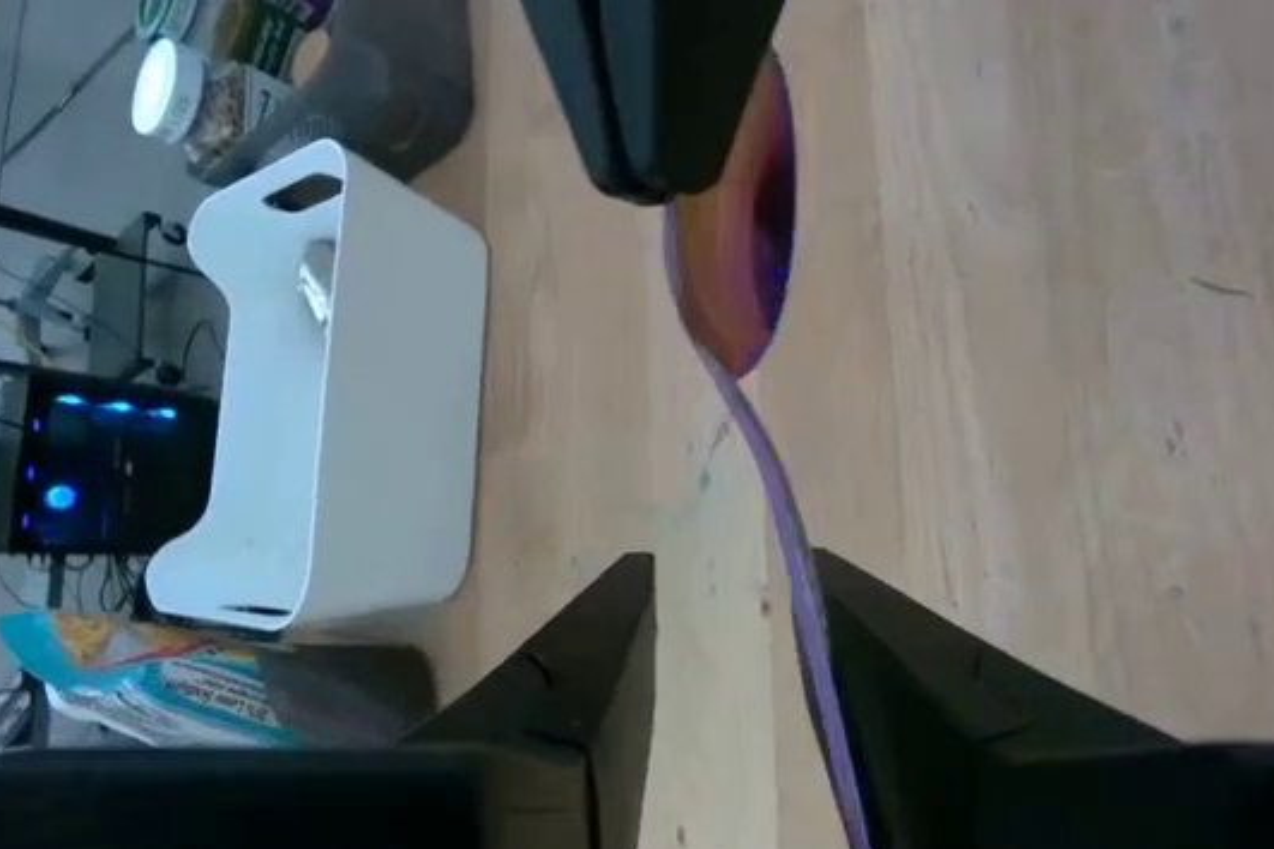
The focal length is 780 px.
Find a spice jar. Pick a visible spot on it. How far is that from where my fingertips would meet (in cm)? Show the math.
Where the fingertips would meet: at (716, 575), depth ≈ 11.0 cm
Spice jar: at (197, 99), depth ≈ 35.2 cm
Forward = object depth − fingertip depth = 35.2 − 11.0 = 24.2 cm
Right of the fingertips ≈ -21.4 cm
Down from the fingertips ≈ -17.5 cm
Total distance = √(forward² + right² + down²) = √(24.2² + (-21.4)² + (-17.5)²) = 36.7 cm
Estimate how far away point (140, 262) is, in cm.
269.0
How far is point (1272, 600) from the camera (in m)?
0.181
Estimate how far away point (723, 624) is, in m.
0.267
